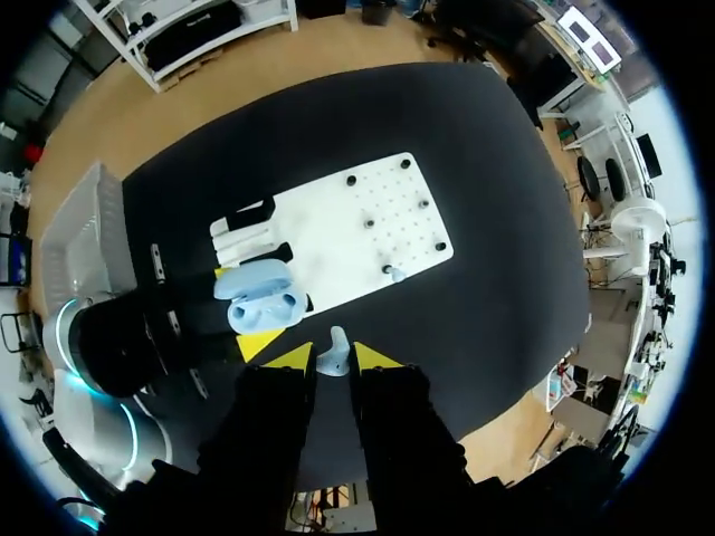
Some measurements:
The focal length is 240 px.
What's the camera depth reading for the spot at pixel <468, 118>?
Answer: 319 mm
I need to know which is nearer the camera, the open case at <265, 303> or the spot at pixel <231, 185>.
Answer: the open case at <265, 303>
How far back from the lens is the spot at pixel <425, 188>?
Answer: 302 mm
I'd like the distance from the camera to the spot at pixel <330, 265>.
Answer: 290 mm
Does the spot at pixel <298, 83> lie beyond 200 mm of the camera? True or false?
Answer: true
